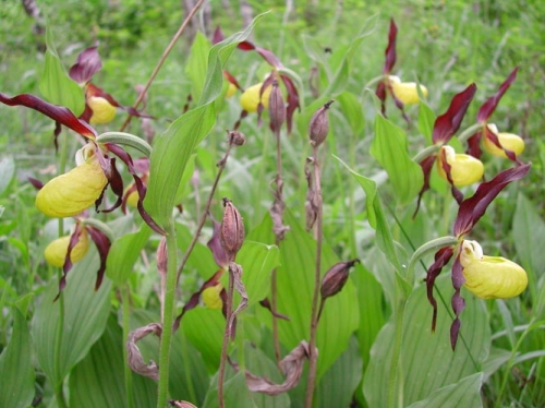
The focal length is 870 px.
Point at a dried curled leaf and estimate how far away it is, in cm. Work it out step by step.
Position in the image: (287, 369)
Edges: (254, 392), (316, 349)
Apparent size = sqrt((316 - 254)^2 + (392 - 349)^2) = 75 px
True size ≈ 3.8 cm
Depth = focal length * true size / apparent size = 870 * 3.8 / 75 = 44.1 cm
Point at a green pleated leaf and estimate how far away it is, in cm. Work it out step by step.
Position in the image: (186, 135)
Edges: (152, 216), (256, 18)
Apparent size = sqrt((256 - 152)^2 + (216 - 18)^2) = 224 px
True size ≈ 9.4 cm
Depth = focal length * true size / apparent size = 870 * 9.4 / 224 = 36.5 cm
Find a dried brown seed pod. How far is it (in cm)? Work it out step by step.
Position in the image: (231, 230)
Edges: (228, 199), (232, 261)
Apparent size = sqrt((232 - 228)^2 + (261 - 199)^2) = 62 px
True size ≈ 2.7 cm
Depth = focal length * true size / apparent size = 870 * 2.7 / 62 = 37.9 cm
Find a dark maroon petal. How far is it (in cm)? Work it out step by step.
Position in the image: (138, 186)
Edges: (116, 144), (162, 235)
Apparent size = sqrt((162 - 116)^2 + (235 - 144)^2) = 102 px
True size ≈ 4.6 cm
Depth = focal length * true size / apparent size = 870 * 4.6 / 102 = 39.2 cm
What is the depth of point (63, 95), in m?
0.478
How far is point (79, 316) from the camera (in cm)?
50.8
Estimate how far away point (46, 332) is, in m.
0.507
